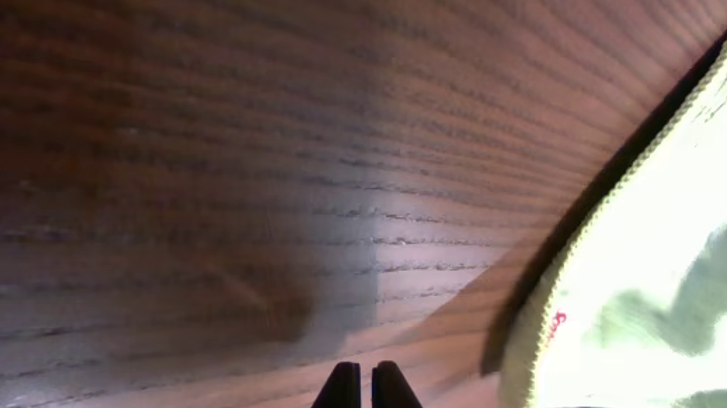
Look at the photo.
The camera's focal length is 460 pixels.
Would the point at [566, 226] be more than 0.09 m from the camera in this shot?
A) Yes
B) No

A) Yes

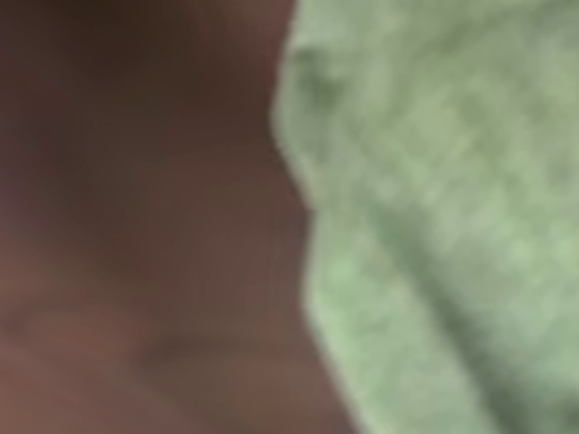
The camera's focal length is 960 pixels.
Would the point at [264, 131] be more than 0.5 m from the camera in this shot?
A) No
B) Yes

A) No

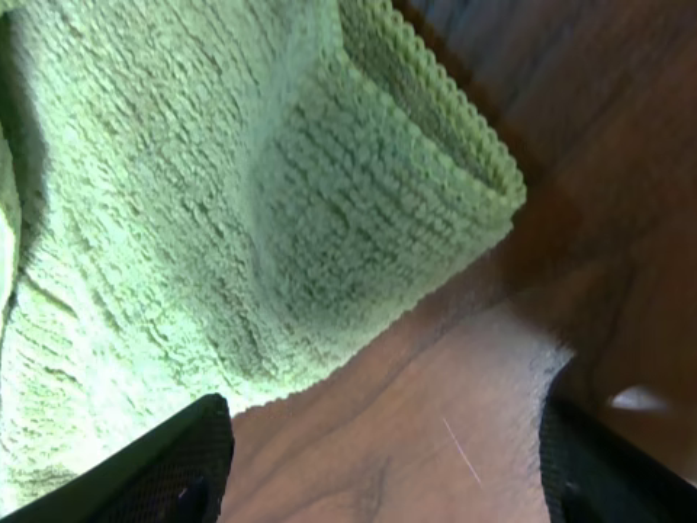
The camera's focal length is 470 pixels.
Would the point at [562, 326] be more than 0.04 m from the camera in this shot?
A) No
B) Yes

B) Yes

